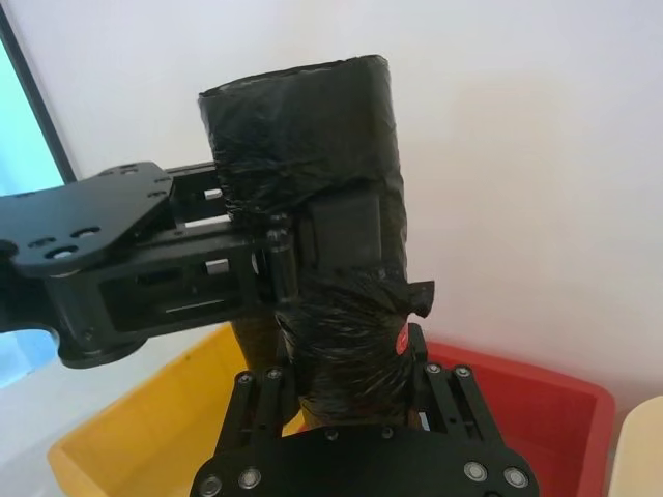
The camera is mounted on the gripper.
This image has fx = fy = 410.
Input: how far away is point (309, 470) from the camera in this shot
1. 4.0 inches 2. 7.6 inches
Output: 1
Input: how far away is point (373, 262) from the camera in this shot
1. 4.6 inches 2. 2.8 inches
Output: 1
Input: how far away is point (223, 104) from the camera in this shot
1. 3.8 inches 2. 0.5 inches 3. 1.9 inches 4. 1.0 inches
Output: 1
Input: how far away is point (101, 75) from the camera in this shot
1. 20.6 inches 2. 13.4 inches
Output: 1
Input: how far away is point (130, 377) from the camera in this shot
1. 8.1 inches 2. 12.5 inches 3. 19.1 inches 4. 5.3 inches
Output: 3
